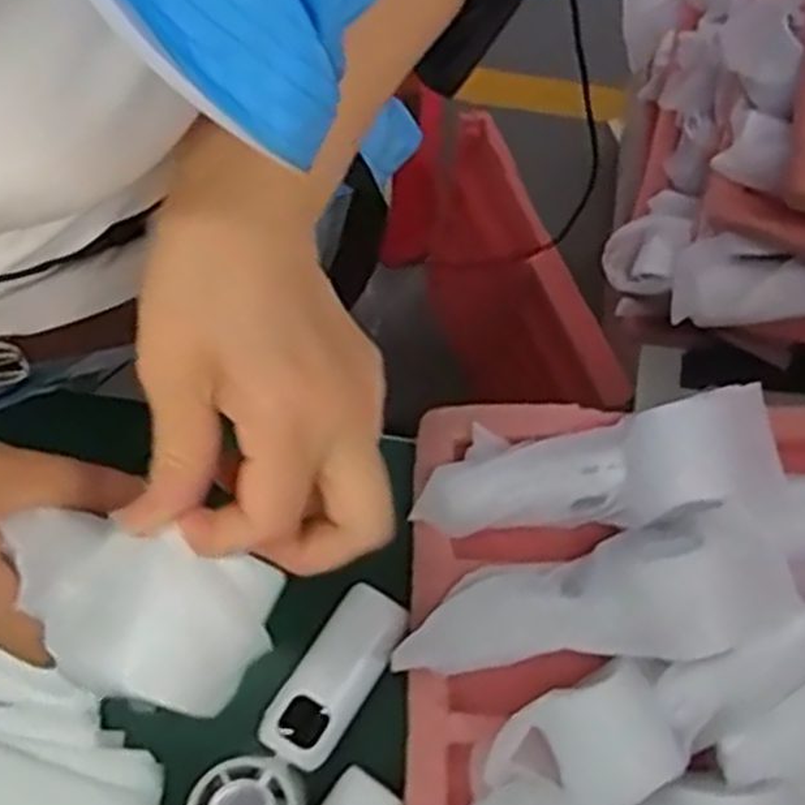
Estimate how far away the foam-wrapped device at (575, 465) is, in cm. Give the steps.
Edges: (412, 519), (772, 436)
Physical span ≈ 19.8 cm
Span in the image = √((772 - 412)² + (519 - 436)²) = 369 px
Focal length ≈ 940 px
Distance from the camera = focal length · physical span / span in the image = 940 · 19.8 / 369 = 50.4 cm
